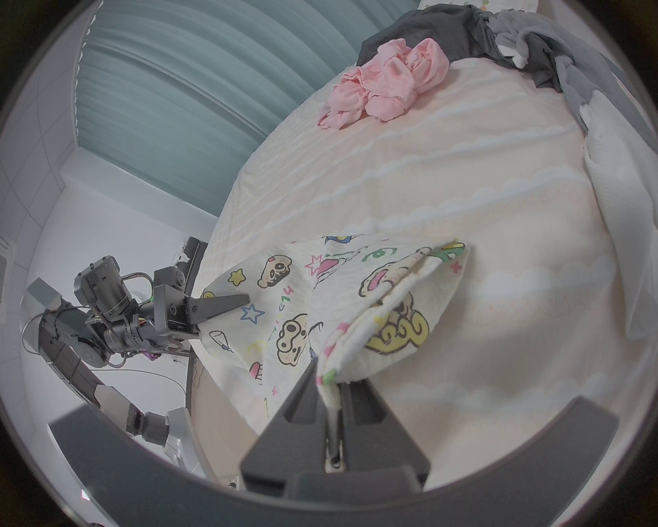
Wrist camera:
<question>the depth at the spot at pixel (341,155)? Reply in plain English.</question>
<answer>Along the camera's viewing axis, the spot at pixel (341,155) is 29.0 cm out.</answer>
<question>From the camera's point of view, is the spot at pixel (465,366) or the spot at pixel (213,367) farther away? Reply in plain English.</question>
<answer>Ranking the spot at pixel (213,367) and the spot at pixel (465,366) by depth, the farther comes out as the spot at pixel (213,367).</answer>
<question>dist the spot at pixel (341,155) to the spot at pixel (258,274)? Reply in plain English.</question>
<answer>A straight line from the spot at pixel (341,155) to the spot at pixel (258,274) would be 24.9 cm long.</answer>
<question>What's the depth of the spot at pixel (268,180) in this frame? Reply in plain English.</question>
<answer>Along the camera's viewing axis, the spot at pixel (268,180) is 57.0 cm out.</answer>
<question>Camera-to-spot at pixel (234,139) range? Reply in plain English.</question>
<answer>In this image, the depth of the spot at pixel (234,139) is roughly 131.2 cm.</answer>
